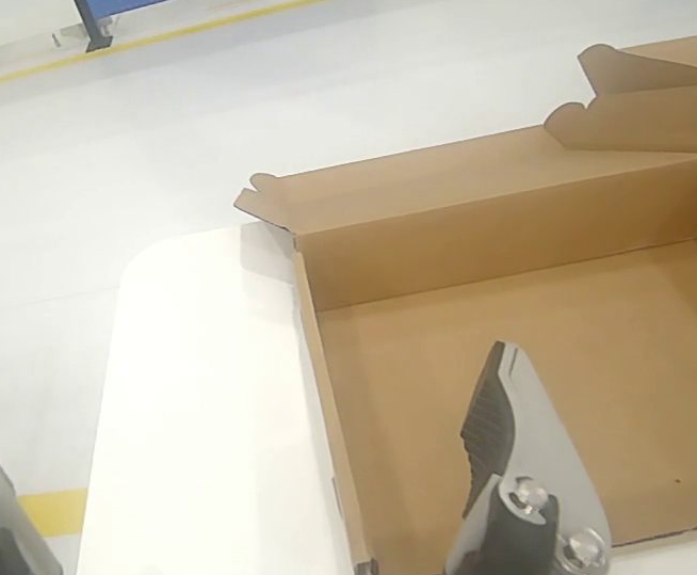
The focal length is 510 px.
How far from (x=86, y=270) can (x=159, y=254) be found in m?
1.229

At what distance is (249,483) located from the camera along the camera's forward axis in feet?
1.041

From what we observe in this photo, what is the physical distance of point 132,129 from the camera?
205.0cm

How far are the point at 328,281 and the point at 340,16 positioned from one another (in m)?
2.516

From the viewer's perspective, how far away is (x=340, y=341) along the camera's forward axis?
386 mm

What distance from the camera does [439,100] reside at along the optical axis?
77.09 inches

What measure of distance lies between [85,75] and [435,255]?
8.859 feet

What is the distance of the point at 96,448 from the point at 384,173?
1.237 feet

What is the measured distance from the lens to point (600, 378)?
35.9 cm

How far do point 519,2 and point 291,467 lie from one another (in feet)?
8.619

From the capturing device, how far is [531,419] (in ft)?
0.340

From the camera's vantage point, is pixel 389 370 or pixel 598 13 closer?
pixel 389 370

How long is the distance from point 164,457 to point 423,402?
18.0 cm

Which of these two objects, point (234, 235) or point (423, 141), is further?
point (423, 141)

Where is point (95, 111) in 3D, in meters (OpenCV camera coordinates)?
(-1.139, -0.811, 2.196)

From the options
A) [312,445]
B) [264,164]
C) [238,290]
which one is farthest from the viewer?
[264,164]

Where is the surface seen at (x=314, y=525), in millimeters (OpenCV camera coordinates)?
(-19, 144, 301)

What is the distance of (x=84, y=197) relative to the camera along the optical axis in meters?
1.761

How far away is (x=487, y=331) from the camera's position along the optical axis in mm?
390

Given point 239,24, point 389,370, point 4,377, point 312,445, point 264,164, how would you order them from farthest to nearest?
point 239,24 > point 264,164 > point 4,377 > point 389,370 > point 312,445

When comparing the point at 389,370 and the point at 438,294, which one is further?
the point at 438,294

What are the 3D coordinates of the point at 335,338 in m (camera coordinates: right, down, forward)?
(-0.010, 0.038, 0.388)

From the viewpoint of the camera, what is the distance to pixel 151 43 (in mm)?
2622
